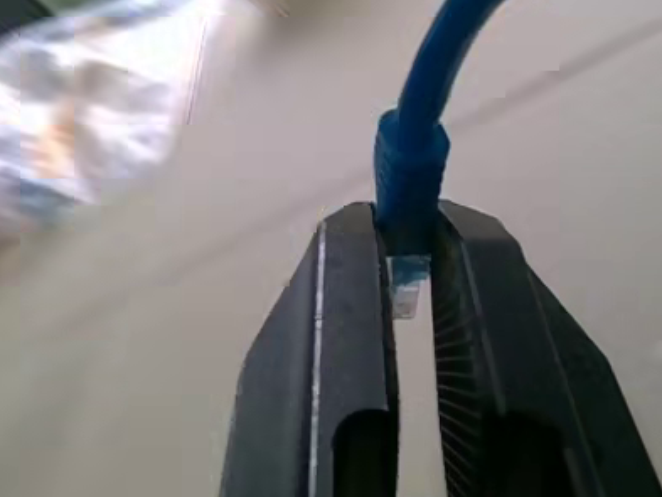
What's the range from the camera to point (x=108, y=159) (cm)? 43.1 centimeters
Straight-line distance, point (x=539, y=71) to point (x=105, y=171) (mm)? 304 millimeters
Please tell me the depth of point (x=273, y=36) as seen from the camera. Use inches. 15.0 inches
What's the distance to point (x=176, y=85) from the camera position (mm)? 435 millimeters
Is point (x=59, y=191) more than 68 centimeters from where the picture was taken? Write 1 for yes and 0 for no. 0
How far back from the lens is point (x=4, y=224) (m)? 0.466 meters
